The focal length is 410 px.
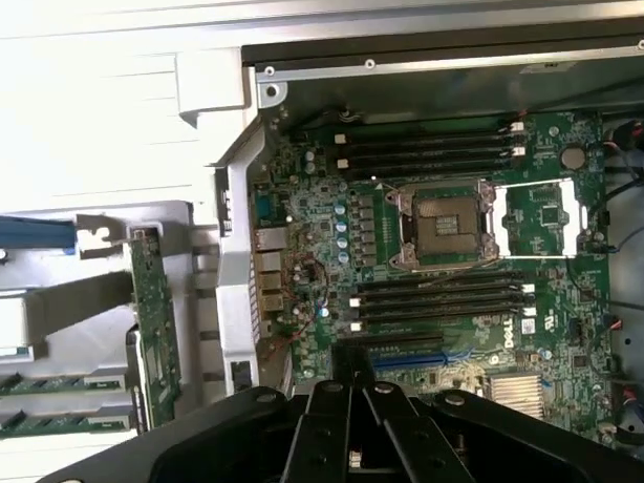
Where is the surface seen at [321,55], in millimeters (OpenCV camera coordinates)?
(0, -92, 205)

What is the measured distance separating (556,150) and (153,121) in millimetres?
359

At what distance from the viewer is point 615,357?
1.244ft

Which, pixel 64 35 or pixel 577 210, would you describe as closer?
pixel 577 210

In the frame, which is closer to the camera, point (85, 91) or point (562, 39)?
point (562, 39)

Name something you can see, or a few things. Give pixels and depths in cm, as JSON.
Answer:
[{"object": "gpu", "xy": [152, 326], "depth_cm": 31.6}, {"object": "empty CPU socket", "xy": [444, 222], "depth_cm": 35.7}]

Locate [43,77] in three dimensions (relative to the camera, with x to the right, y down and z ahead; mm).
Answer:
(-256, -151, 375)

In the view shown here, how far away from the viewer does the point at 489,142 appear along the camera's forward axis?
0.353m

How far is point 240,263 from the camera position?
0.716ft

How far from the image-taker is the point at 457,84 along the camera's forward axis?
26.5 centimetres

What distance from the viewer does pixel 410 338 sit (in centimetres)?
35.8

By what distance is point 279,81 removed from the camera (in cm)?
20.6

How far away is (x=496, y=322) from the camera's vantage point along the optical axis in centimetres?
36.0

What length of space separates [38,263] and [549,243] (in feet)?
1.502

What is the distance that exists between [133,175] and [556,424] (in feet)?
1.460

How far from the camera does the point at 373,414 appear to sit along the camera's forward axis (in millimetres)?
99

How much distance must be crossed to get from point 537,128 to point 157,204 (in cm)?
34.0
